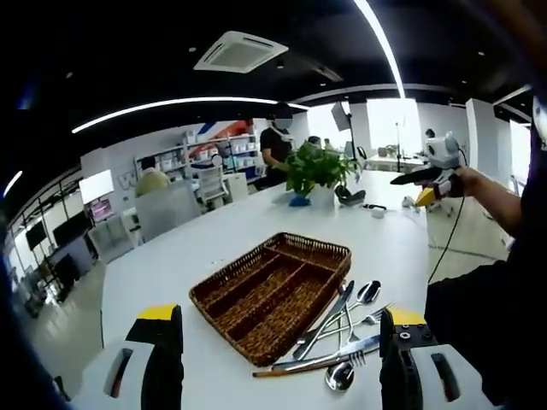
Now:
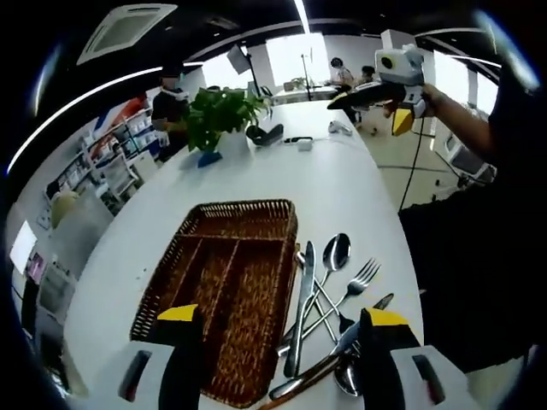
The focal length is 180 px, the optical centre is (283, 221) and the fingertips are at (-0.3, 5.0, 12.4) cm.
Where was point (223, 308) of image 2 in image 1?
[275, 300]
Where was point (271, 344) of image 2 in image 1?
[294, 333]
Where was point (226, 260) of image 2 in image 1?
[290, 272]
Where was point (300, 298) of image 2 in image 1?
[330, 312]
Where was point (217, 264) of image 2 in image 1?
[283, 275]
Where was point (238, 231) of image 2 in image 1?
[307, 257]
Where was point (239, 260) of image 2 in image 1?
[300, 277]
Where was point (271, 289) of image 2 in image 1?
[312, 300]
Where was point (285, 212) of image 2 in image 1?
[344, 255]
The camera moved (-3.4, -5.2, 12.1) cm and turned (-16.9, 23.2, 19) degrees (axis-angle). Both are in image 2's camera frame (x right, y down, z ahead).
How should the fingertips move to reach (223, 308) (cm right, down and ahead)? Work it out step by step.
In image 1: (275, 300)
Lens distortion: too large to triangulate
Estimated depth ≈ 23.7 cm
Right of the camera ≈ -9.0 cm
Down from the camera ≈ 13.0 cm
From the fingertips = (right, down, depth) − fingertips = (-9.0, 13.0, 23.7) − (-0.3, 5.0, 12.4) = (-8.7, 8.0, 11.3) cm
Between the fingers? no
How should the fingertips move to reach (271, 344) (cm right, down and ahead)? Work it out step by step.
In image 1: (294, 333)
Lens distortion: too large to triangulate
Estimated depth ≈ 19.0 cm
Right of the camera ≈ -1.6 cm
Down from the camera ≈ 15.6 cm
From the fingertips = (right, down, depth) − fingertips = (-1.6, 15.6, 19.0) − (-0.3, 5.0, 12.4) = (-1.3, 10.6, 6.6) cm
Between the fingers? no
